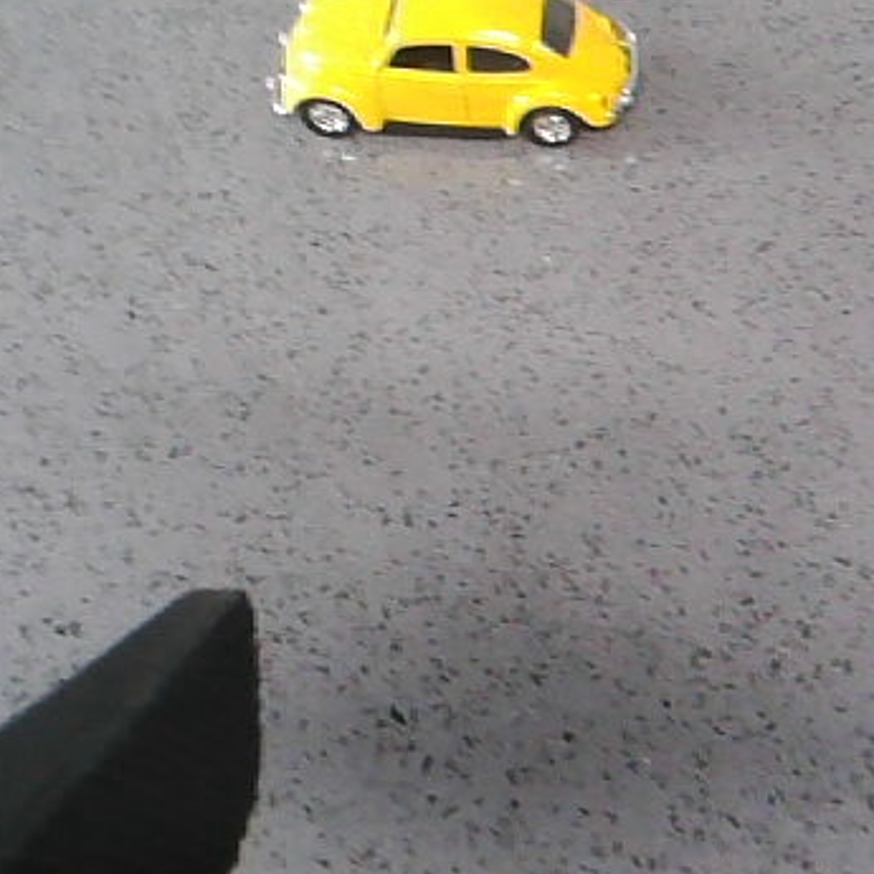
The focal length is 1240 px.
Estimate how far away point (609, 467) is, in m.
0.321
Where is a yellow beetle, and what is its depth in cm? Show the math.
Location: (467, 41)
Edges: (281, 42), (635, 58)
Size in pixels = sqrt((635 - 281)**2 + (58 - 42)**2) = 354 px
True size ~ 10.8 cm
Distance = focal length * true size / size in pixels = 1240 * 10.8 / 354 = 37.8 cm
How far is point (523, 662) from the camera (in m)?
0.293
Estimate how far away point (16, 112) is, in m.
0.397
